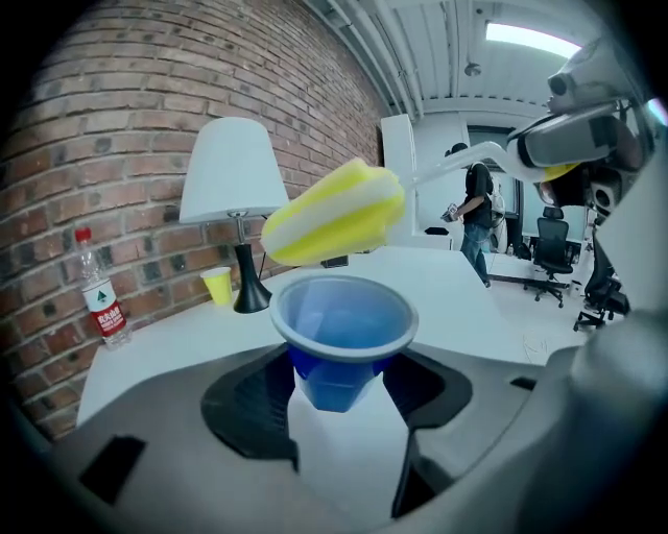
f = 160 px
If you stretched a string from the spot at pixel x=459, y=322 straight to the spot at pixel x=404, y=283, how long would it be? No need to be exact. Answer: around 18 centimetres
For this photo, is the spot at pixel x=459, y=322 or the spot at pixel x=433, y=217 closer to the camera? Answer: the spot at pixel x=459, y=322
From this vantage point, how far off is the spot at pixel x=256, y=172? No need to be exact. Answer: around 20 centimetres
